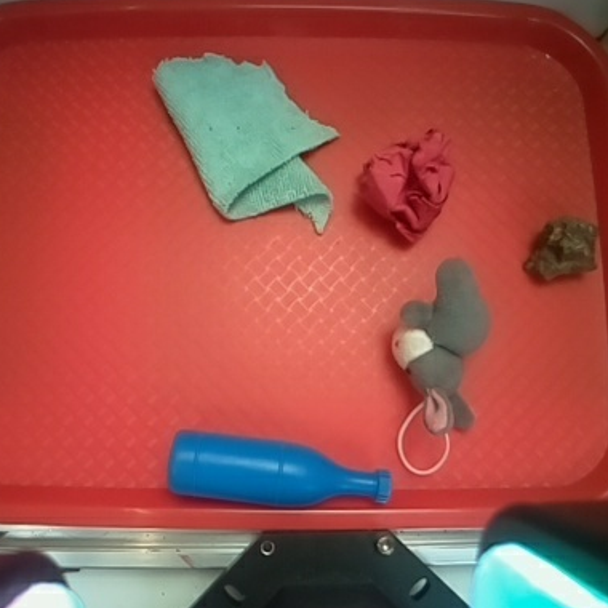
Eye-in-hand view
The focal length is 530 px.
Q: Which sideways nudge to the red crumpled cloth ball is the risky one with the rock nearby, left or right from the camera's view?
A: right
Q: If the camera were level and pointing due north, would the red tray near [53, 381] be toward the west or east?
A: west
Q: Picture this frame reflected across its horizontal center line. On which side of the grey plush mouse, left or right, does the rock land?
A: right
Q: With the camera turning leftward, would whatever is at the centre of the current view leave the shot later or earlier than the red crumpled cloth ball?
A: later
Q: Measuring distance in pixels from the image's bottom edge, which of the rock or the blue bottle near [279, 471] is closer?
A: the blue bottle
